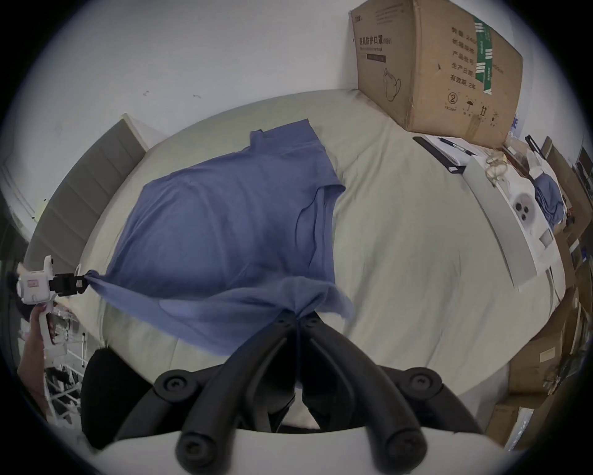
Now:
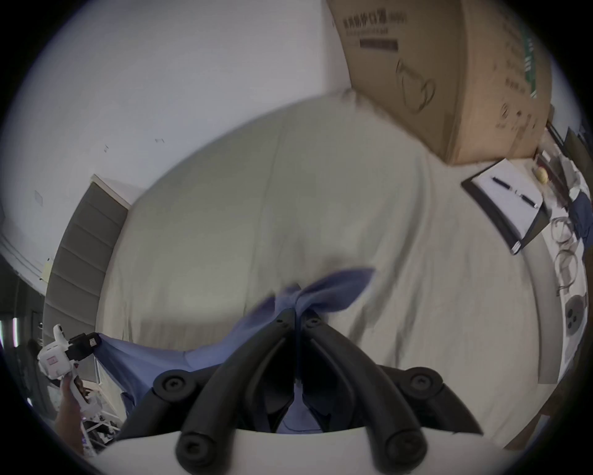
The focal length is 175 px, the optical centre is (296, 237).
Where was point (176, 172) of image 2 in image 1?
[203, 123]
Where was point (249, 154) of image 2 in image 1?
[271, 113]
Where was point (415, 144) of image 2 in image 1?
[386, 119]
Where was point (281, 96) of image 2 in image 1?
[302, 84]
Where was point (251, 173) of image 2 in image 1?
[272, 121]
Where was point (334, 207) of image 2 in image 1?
[323, 135]
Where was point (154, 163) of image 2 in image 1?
[183, 115]
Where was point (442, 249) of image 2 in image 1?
[387, 156]
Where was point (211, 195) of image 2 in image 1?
[239, 131]
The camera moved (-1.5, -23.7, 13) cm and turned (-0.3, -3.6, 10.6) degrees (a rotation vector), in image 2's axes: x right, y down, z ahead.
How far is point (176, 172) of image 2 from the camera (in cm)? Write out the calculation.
In image 1: (203, 123)
Lens distortion: too large to triangulate
Depth by eye ≈ 66.5 cm
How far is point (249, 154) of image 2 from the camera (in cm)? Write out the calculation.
In image 1: (271, 113)
Lens distortion: too large to triangulate
Depth by eye ≈ 46.0 cm
